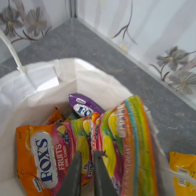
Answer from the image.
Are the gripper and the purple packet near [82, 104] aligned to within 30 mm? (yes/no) No
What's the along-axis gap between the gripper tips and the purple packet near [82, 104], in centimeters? About 15.4 cm.
